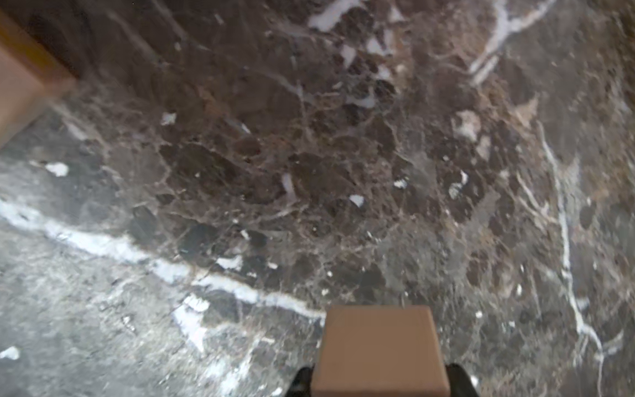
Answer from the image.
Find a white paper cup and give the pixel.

white paper cup not visible

